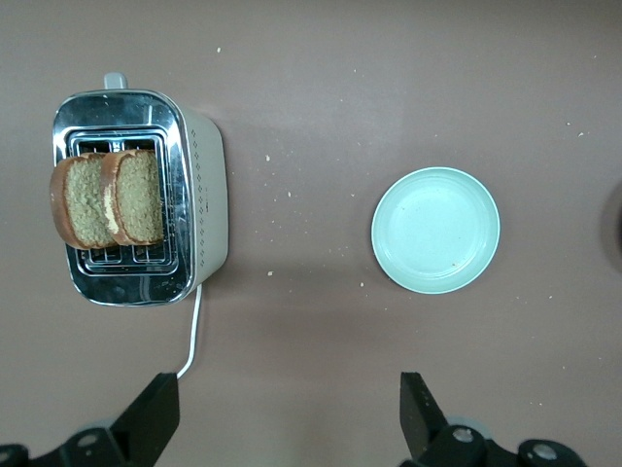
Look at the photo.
Am I right that the blue plate at (434, 226) is wider than 10 inches? Write 1 for yes and 0 for no.
0
How far apart, point to point, are the blue plate at (434, 226) and the bread slice at (130, 180)? I need it in inches.
about 17.2 inches
Work out how far the blue plate at (434, 226) is from the camera's viewpoint. I need it in inches.
about 23.5 inches
what depth is the toaster at (113, 119) at
I need it in inches.
about 16.2 inches
